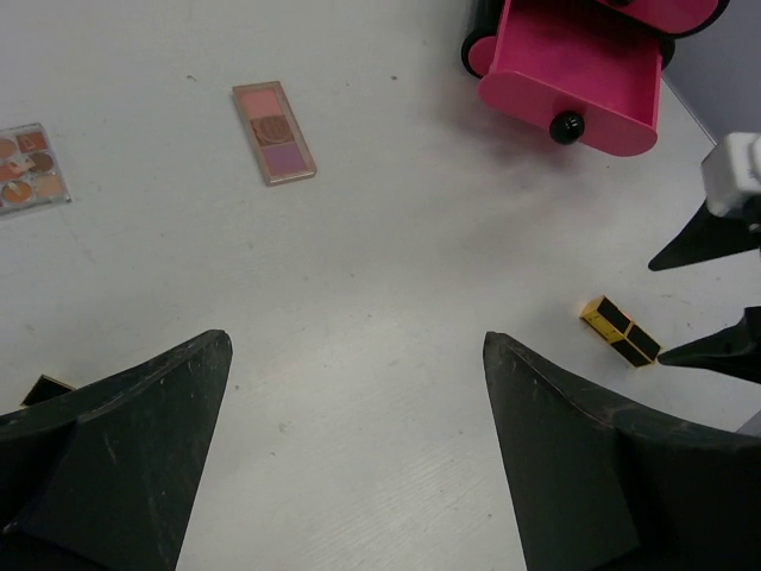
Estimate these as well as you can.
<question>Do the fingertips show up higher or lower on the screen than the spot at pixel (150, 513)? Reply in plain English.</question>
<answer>In the photo, the fingertips appear higher than the spot at pixel (150, 513).</answer>
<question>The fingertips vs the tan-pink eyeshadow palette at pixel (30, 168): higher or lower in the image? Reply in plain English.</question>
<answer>In the image, the fingertips appear lower than the tan-pink eyeshadow palette at pixel (30, 168).</answer>
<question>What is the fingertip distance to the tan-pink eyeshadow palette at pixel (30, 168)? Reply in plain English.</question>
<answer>Distance from the fingertips to the tan-pink eyeshadow palette at pixel (30, 168): 35.4 cm.</answer>
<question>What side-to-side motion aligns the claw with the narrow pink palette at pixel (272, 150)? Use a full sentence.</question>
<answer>To line the gripper up with the narrow pink palette at pixel (272, 150), it needs to move 8.6 cm left.</answer>
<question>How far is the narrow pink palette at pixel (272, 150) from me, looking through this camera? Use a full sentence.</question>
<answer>The camera's distance to the narrow pink palette at pixel (272, 150) comes out to 42.1 cm.</answer>
